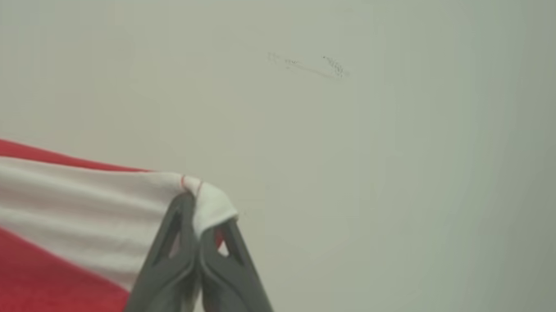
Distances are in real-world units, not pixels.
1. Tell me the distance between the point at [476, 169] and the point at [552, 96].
9.8cm
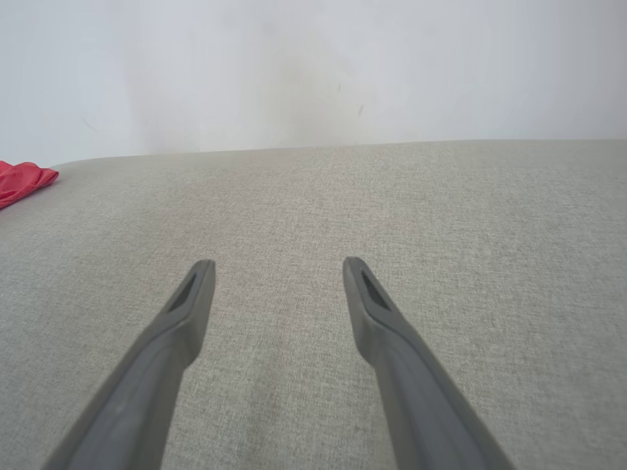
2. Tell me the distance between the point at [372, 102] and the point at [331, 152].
20.1cm
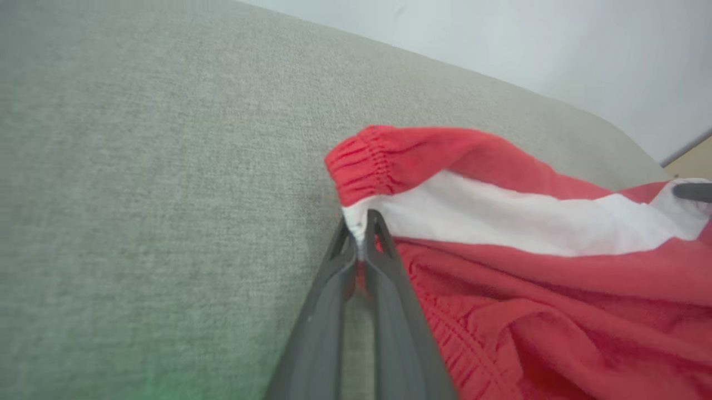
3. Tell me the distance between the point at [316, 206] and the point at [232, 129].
5.6cm
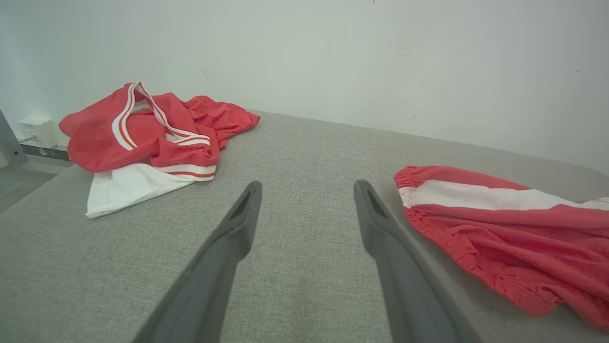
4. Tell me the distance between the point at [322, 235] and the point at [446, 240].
11.9cm
